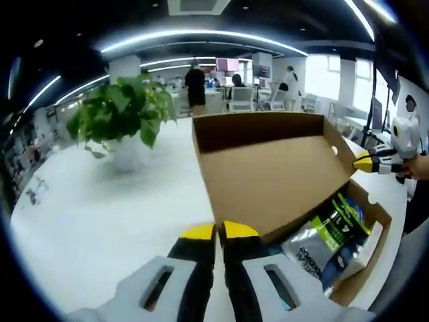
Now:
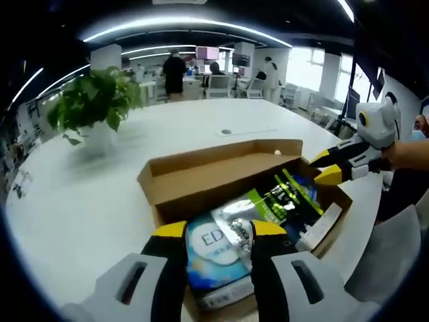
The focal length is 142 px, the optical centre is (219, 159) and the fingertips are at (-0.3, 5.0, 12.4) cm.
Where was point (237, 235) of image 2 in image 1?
[304, 264]
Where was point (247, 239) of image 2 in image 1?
[312, 267]
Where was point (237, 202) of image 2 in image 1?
[303, 231]
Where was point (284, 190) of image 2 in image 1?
[340, 214]
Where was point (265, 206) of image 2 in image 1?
[326, 233]
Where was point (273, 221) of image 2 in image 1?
[333, 246]
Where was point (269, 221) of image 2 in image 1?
[330, 246]
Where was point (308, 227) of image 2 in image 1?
[359, 248]
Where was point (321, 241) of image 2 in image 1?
[370, 259]
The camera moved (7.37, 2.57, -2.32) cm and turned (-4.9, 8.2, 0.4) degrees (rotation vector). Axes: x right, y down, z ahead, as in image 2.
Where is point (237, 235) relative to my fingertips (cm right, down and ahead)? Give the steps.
Same point in image 1: (304, 264)
Lens distortion: too large to triangulate
Depth ≈ 18.0 cm
Right of the camera ≈ 2.6 cm
Down from the camera ≈ 10.7 cm
From the fingertips = (right, down, depth) - fingertips = (2.6, 10.7, 18.0) - (-0.3, 5.0, 12.4) = (2.9, 5.7, 5.6) cm
Is that point where the fingertips would close? no
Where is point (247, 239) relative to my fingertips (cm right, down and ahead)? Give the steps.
Same point in image 1: (312, 267)
Lens distortion: too large to triangulate
Depth ≈ 17.3 cm
Right of the camera ≈ 3.8 cm
Down from the camera ≈ 11.2 cm
From the fingertips = (right, down, depth) - fingertips = (3.8, 11.2, 17.3) - (-0.3, 5.0, 12.4) = (4.1, 6.2, 4.9) cm
Is that point where the fingertips would close? no
